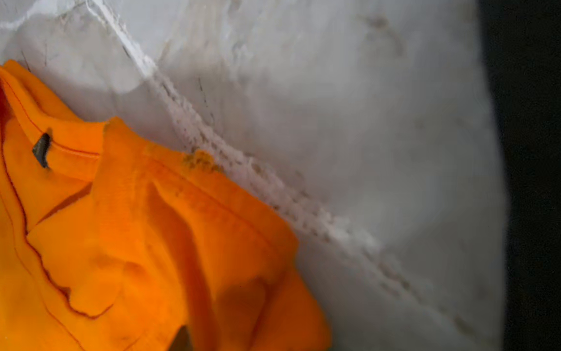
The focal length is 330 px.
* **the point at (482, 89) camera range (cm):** 6.6
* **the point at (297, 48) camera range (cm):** 8.4
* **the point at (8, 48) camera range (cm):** 19.3
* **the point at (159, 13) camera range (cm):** 11.0
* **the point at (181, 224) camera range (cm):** 8.8
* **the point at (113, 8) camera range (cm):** 12.4
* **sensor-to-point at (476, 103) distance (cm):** 6.7
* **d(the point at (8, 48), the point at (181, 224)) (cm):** 21.0
